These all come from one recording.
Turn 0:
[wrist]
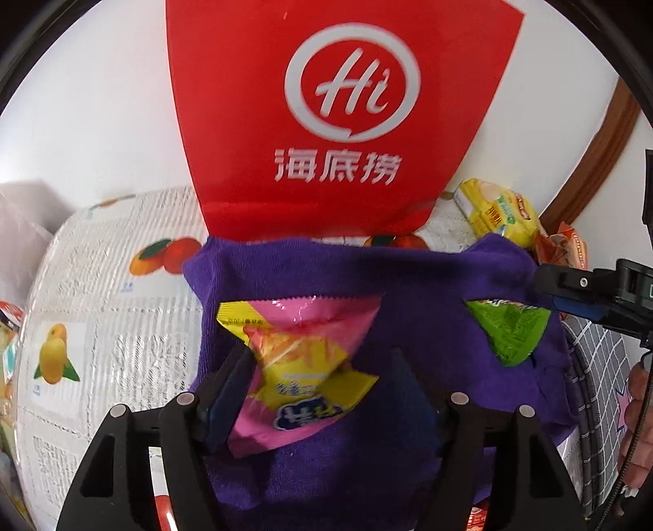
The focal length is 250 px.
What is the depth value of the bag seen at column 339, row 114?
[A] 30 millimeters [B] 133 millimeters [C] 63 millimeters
[B] 133 millimeters

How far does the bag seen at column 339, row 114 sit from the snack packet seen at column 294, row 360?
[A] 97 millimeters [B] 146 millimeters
[B] 146 millimeters

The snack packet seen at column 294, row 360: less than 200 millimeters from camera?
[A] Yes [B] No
[A] Yes

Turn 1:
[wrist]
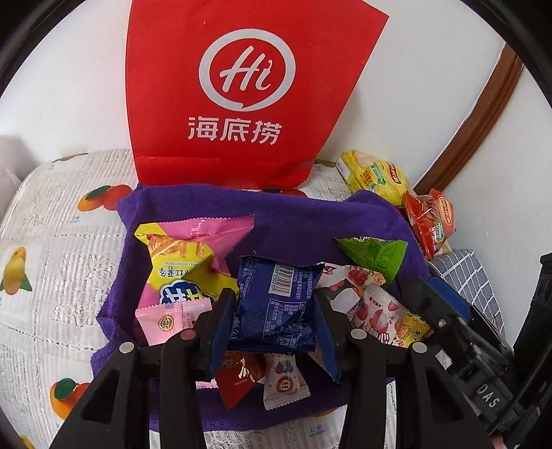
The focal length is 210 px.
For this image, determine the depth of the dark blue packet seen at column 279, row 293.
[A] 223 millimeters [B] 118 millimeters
[B] 118 millimeters

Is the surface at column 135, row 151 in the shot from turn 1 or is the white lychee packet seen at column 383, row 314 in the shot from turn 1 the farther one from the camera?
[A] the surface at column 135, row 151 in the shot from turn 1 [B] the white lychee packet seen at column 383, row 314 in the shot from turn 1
[A] the surface at column 135, row 151 in the shot from turn 1

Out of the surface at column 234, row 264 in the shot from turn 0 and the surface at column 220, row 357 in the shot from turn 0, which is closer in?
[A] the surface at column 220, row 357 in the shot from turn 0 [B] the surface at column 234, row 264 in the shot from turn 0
[A] the surface at column 220, row 357 in the shot from turn 0

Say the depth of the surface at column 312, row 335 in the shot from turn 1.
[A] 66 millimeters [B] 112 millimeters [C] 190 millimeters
[B] 112 millimeters

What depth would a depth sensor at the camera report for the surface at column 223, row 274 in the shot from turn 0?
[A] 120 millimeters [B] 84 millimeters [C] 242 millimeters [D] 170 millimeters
[D] 170 millimeters

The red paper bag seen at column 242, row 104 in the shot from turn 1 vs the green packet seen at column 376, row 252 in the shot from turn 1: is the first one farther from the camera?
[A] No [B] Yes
[A] No

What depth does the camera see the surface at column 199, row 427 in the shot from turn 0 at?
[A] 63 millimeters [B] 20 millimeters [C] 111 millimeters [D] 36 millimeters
[A] 63 millimeters

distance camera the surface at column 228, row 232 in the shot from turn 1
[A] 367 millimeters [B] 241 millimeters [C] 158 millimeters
[C] 158 millimeters

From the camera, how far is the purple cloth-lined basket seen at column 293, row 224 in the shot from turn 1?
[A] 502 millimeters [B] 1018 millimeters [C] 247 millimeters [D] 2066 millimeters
[C] 247 millimeters

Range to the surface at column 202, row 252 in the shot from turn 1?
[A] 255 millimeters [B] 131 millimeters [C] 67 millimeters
[B] 131 millimeters

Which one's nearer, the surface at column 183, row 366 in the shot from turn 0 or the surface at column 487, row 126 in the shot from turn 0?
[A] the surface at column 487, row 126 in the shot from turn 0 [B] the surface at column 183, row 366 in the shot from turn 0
[B] the surface at column 183, row 366 in the shot from turn 0

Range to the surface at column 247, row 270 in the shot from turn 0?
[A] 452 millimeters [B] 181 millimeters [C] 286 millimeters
[B] 181 millimeters

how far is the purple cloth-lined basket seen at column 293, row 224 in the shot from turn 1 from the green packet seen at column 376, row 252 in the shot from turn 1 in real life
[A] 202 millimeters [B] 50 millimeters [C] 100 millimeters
[C] 100 millimeters

